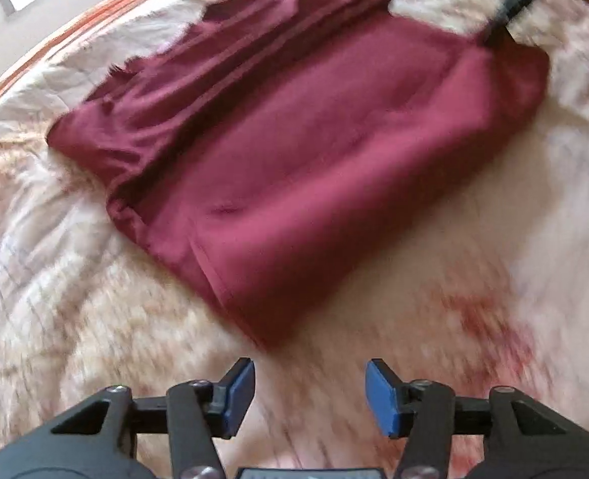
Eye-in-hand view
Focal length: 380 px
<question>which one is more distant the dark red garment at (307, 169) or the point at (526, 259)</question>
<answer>Between the dark red garment at (307, 169) and the point at (526, 259), the more distant from the lens is the dark red garment at (307, 169).</answer>
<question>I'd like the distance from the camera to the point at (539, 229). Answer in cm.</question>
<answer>The depth of the point at (539, 229) is 22.8 centimetres.</answer>
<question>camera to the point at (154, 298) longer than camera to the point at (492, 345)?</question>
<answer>yep</answer>
